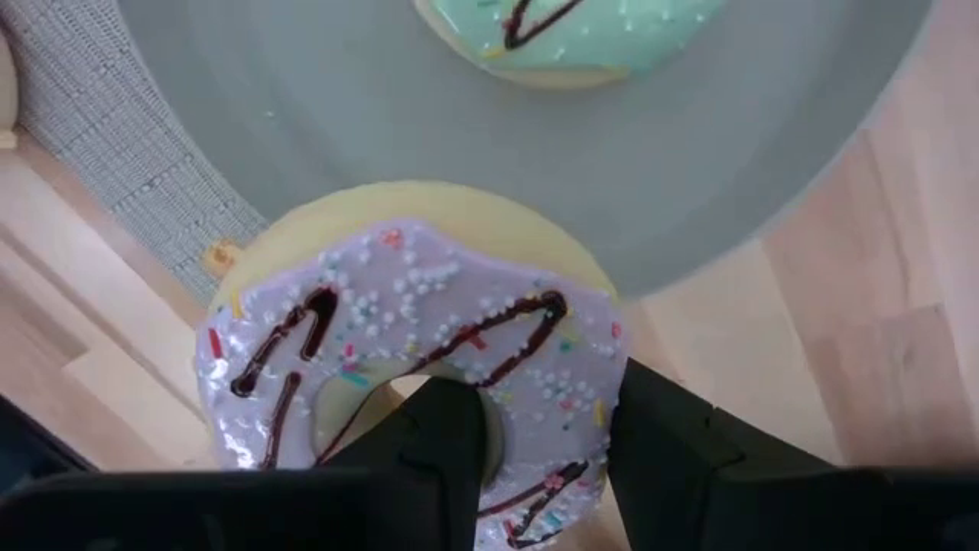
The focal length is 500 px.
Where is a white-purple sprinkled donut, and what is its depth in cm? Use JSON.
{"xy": [386, 293], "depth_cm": 7.4}
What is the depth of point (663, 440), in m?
0.071
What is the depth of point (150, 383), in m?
0.242
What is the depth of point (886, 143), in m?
0.137
